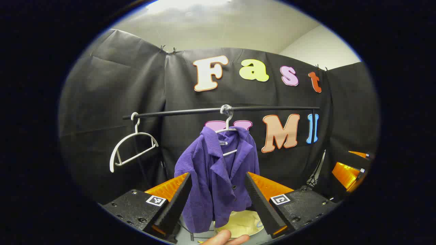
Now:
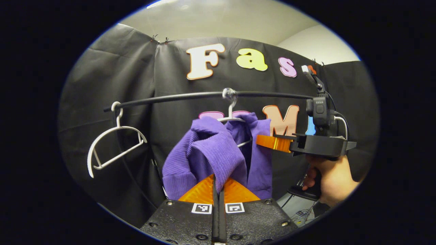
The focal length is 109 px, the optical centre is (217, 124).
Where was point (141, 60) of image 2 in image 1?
[152, 71]
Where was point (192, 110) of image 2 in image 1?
[200, 119]
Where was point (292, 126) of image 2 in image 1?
[293, 133]
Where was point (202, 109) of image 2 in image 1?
[208, 118]
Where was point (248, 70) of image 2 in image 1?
[250, 82]
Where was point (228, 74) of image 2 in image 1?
[231, 85]
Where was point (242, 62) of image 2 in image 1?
[245, 74]
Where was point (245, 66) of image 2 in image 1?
[247, 77]
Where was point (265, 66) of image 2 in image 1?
[267, 77]
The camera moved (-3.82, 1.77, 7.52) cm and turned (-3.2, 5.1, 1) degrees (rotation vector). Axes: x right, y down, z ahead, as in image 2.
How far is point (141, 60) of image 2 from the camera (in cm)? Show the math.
Same point in image 1: (152, 71)
Lens distortion: too large to triangulate
Estimated depth ~ 44.2 cm
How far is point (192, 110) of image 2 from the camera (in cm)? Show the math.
Same point in image 1: (200, 119)
Lens distortion: small
Corrected for the turn = (200, 119) rotated by (3.2, -5.1, -1) degrees = (190, 113)
Disparity in y = 113 - 110 = 3 px, too small to triangulate
Estimated depth ~ 61.8 cm
